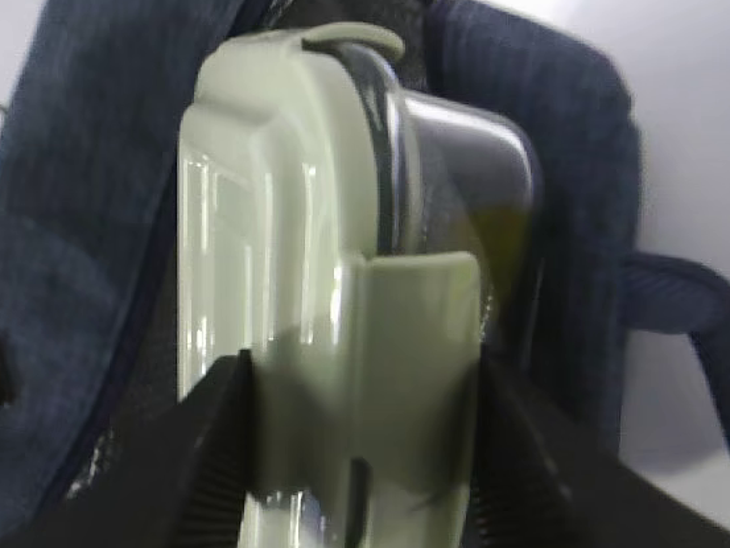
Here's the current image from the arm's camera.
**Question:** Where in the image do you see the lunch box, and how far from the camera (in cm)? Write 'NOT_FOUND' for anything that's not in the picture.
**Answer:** <324, 251>, 9.8 centimetres

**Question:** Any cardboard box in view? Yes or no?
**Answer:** No

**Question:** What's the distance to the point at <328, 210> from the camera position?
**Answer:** 9.8 centimetres

